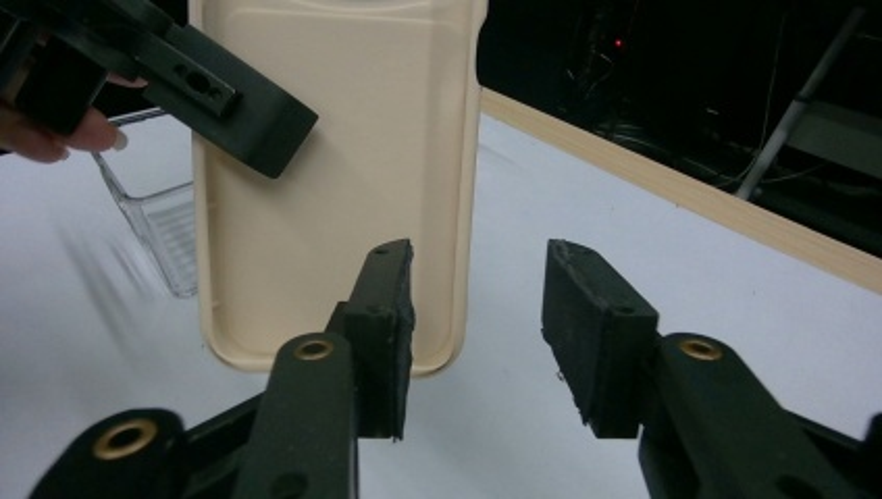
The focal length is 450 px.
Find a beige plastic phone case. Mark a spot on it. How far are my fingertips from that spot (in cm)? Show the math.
Where the fingertips would meet: pixel (475, 283), depth ≈ 11.2 cm
Beige plastic phone case: pixel (371, 59), depth ≈ 13.6 cm
Forward = object depth − fingertip depth = 13.6 − 11.2 = 2.4 cm
Right of the fingertips ≈ -3.0 cm
Down from the fingertips ≈ -6.6 cm
Distance = √(forward² + right² + down²) = √(2.4² + (-3.0)² + (-6.6)²) = 7.6 cm
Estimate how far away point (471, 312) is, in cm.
27.5
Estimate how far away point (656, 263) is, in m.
0.320
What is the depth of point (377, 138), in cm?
14.1
